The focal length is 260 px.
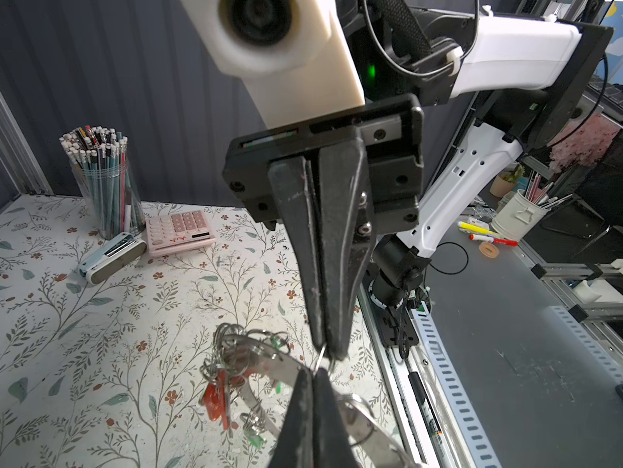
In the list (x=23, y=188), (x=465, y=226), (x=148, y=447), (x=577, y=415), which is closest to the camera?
(x=148, y=447)

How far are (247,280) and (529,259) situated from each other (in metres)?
0.776

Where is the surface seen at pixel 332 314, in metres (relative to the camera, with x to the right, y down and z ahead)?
(0.008, 0.028, 0.099)

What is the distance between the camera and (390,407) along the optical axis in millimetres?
399

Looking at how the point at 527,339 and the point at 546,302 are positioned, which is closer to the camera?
the point at 527,339

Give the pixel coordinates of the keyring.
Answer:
(280, 365)

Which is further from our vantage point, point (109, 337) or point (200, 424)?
point (109, 337)

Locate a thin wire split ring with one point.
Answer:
(318, 361)

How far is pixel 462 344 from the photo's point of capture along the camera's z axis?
0.502 m

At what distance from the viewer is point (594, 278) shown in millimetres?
707

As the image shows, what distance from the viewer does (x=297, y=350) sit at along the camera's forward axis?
43.5 cm

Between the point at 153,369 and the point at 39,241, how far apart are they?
35.4cm

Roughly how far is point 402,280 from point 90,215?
2.124 feet

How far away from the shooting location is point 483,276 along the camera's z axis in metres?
0.650

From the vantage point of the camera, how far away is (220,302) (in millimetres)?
473

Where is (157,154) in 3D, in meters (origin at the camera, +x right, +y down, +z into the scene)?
(-0.358, -0.173, 0.611)

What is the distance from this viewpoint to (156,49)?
488 millimetres

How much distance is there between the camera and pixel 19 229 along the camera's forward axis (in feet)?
1.656

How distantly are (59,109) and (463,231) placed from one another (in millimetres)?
1013
